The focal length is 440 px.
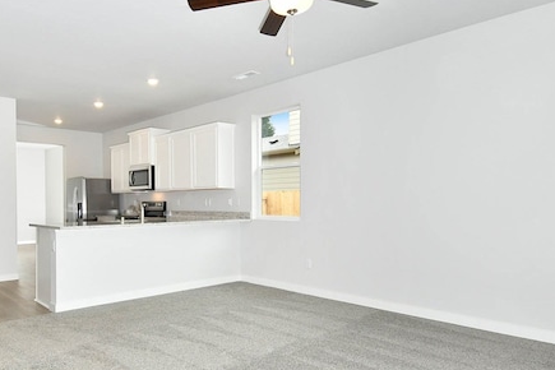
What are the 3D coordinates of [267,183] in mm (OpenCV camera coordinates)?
(-151, -22, 5980)

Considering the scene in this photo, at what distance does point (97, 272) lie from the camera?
4.59 meters

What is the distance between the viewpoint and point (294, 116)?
5657 mm

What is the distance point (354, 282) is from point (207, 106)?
11.4ft

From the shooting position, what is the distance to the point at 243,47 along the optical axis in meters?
4.39

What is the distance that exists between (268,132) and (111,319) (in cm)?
316

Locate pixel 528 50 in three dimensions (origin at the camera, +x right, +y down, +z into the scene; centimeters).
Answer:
(201, -108, 381)

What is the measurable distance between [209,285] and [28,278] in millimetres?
2768

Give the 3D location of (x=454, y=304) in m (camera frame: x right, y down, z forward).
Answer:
(1.60, 1.09, 4.12)

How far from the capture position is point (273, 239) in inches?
226

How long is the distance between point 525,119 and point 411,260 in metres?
1.57

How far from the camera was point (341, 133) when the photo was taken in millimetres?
5013

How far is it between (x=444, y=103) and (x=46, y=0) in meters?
3.47

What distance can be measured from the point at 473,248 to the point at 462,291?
408 millimetres

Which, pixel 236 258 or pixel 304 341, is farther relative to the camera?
pixel 236 258

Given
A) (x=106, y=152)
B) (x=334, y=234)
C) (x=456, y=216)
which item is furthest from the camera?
(x=106, y=152)

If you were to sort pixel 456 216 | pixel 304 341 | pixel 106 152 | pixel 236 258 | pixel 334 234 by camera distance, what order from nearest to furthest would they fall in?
pixel 304 341 < pixel 456 216 < pixel 334 234 < pixel 236 258 < pixel 106 152

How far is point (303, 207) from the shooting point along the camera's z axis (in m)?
5.39

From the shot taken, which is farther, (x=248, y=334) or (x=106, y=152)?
(x=106, y=152)

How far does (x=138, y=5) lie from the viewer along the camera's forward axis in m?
3.36

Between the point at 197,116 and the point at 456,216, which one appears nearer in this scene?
the point at 456,216

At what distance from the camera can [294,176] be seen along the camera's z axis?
562 centimetres

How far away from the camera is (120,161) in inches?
317
